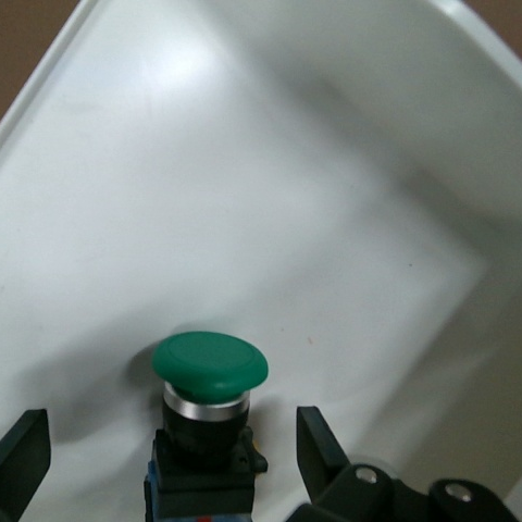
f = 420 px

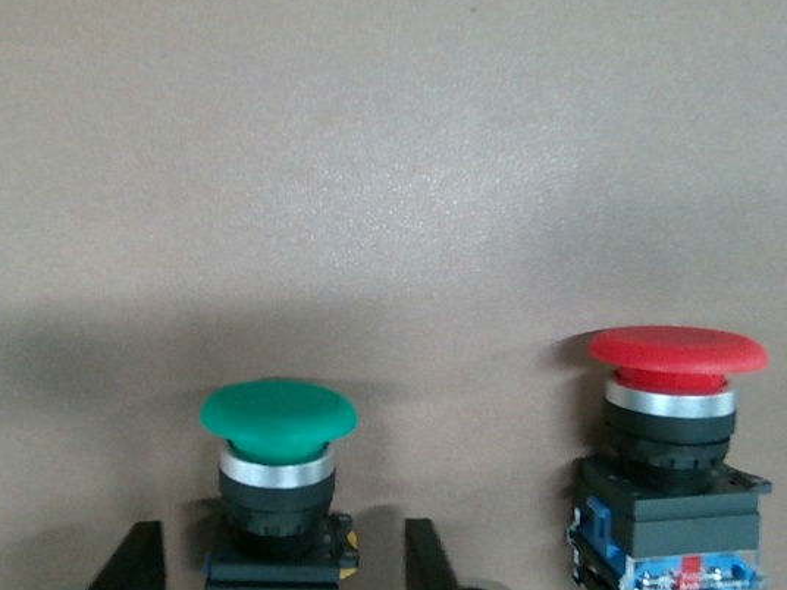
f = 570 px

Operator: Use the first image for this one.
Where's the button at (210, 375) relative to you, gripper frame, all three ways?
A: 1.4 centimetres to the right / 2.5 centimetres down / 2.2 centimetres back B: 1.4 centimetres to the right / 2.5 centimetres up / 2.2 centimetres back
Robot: B
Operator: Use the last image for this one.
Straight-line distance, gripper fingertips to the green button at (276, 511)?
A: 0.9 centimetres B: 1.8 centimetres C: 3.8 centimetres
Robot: C
